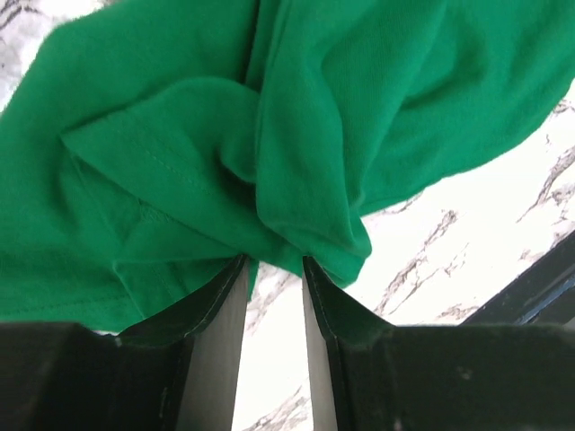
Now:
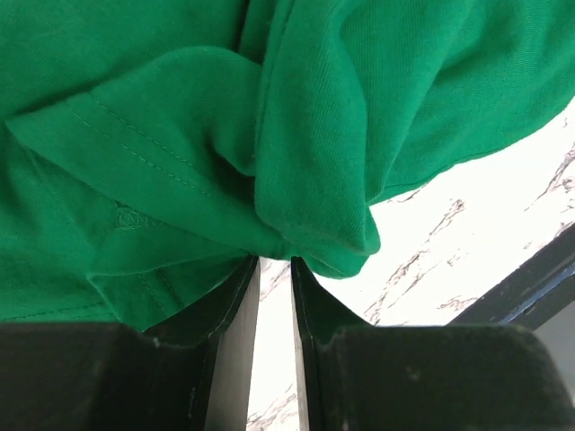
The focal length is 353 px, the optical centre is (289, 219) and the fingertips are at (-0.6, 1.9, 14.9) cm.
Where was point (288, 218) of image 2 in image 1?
[284, 218]
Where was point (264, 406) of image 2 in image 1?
[274, 409]
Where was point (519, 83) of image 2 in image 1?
[489, 106]
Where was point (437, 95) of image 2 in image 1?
[416, 118]
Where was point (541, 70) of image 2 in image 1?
[508, 95]
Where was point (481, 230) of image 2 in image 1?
[475, 240]
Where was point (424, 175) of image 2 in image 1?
[413, 187]
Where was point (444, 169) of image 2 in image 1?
[432, 182]
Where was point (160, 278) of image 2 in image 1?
[173, 274]
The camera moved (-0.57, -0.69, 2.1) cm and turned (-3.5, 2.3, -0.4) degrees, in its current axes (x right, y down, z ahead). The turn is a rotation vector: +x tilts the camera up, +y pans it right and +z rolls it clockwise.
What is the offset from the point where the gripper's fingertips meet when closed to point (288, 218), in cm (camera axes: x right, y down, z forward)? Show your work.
Same point in image 1: (284, 218)
Lens distortion: small
With the camera's turn undone = (284, 218) rotated by (3.5, -2.3, 0.4) degrees = (270, 196)
Shift in y = 196 - 218 = -22 px
Pixels from centre = 196 - 219 = -23 px
Depth = (focal length * move down - pixels from centre * move ahead) / shift = (353 * (-0.69) - (-23) * 2.1) / (-22) = (-243.57 - (-48.3)) / (-22) = -195.27 / (-22) = 8.9 cm
Right of the camera = (x - centre x) * depth / focal length = (288 - 289) * 8.9 / 353 = 0.0 cm
Down from the camera = (y - centre y) * depth / focal length = (218 - 219) * 8.9 / 353 = 0.0 cm
From the fingertips = (right, down, depth) - fingertips = (0.0, 0.0, 8.9) - (-0.6, 1.9, 14.9) = (0.6, -1.9, -6.0) cm
Between the fingers? no
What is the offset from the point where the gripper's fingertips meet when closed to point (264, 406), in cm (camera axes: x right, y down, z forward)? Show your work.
Same point in image 1: (274, 409)
Lens distortion: small
With the camera's turn undone = (274, 409) rotated by (3.5, -2.3, 0.4) degrees = (259, 382)
Shift in y = 382 - 406 = -24 px
Pixels from centre = 382 - 219 = 163 px
Depth = (focal length * move down - pixels from centre * move ahead) / shift = (353 * (-0.69) - 163 * 2.1) / (-24) = (-243.57 - 342.3) / (-24) = -585.87 / (-24) = 24.4 cm
Right of the camera = (x - centre x) * depth / focal length = (264 - 289) * 24.4 / 353 = -1.7 cm
Down from the camera = (y - centre y) * depth / focal length = (406 - 219) * 24.4 / 353 = 12.9 cm
From the fingertips = (right, down, depth) - fingertips = (-1.7, 12.9, 24.4) - (-0.6, 1.9, 14.9) = (-1.1, 11.0, 9.5) cm
Between the fingers? no
